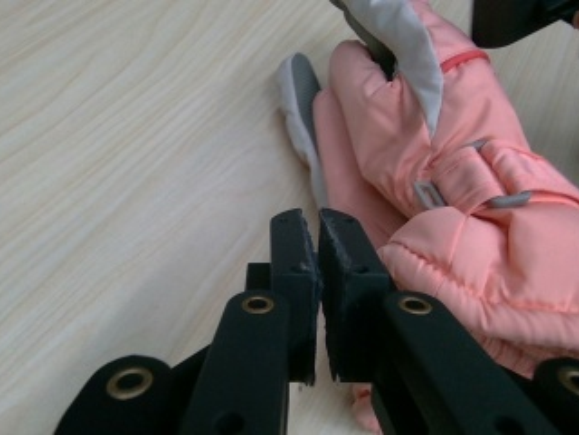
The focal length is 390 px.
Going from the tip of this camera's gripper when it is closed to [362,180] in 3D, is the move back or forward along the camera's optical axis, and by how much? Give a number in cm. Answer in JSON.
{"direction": "forward", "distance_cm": 6.1}

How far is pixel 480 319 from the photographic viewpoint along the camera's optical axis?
85 millimetres

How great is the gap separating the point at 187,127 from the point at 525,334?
20.2 cm

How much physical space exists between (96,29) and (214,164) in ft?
0.423

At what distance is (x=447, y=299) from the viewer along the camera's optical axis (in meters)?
0.087

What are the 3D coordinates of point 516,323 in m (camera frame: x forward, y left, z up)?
(0.083, -0.048, -0.022)

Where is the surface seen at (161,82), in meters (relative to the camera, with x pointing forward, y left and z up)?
(0.245, 0.081, 0.085)

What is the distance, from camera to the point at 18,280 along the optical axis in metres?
0.176

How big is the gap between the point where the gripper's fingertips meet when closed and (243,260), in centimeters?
9.5

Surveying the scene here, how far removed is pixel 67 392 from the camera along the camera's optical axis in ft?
0.527

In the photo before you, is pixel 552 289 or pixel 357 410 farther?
pixel 357 410

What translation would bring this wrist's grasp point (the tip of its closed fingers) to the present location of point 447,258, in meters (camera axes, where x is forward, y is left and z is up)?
(-0.024, -0.030, -0.002)

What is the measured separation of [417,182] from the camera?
118 mm

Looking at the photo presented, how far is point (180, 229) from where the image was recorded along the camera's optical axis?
0.203 meters

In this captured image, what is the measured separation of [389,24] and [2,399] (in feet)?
0.696

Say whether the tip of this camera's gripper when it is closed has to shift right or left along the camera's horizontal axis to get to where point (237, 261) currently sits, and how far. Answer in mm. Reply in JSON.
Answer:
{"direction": "left", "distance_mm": 33}

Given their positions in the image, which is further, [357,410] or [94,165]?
[94,165]

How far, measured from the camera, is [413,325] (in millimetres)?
65

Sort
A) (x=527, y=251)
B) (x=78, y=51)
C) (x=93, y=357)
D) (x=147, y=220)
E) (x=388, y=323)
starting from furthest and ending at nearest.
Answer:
(x=78, y=51) > (x=147, y=220) > (x=93, y=357) > (x=527, y=251) > (x=388, y=323)

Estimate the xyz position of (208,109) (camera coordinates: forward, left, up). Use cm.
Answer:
(24.2, 5.0, 6.7)

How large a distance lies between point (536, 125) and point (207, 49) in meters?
0.243

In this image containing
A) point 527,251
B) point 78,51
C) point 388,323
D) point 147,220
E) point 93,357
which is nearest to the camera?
point 388,323

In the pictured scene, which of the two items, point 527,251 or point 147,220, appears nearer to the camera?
point 527,251

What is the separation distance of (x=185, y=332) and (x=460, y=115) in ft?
0.472

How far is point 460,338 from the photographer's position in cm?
6.2

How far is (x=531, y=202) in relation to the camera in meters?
0.097

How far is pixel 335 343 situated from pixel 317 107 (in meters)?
0.157
